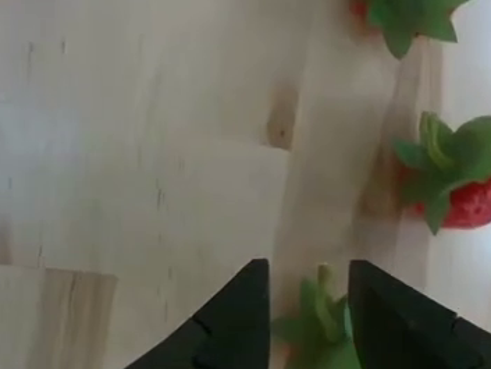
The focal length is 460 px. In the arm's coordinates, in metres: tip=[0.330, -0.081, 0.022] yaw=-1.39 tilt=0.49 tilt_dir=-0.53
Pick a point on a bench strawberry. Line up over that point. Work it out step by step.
Bench strawberry: pixel (324, 362)
Where the gripper would land: (276, 262)
Gap right in the picture ≈ 0.007 m
Gap up in the picture ≈ -0.025 m
Picture right, in the arm's axes = (cos(yaw), sin(yaw)) = (cos(-1.39), sin(-1.39)) = (0.180, -0.984)
Picture up, in the arm's axes = (-sin(yaw), cos(yaw)) = (0.984, 0.180)
Move = gap right × picture right + gap up × picture up = 0.007 × (0.180, -0.984) + (-0.025) × (0.984, 0.180) = (-0.023, -0.011) m
New position = tip + move = (0.330, -0.081) + (-0.023, -0.011) = (0.307, -0.092) m
Distance to move = √((-0.023)² + (-0.011)²) = 0.025 m
Lined up to begin with (within 0.02 m)? 0.025 ≥ 0.02, so no
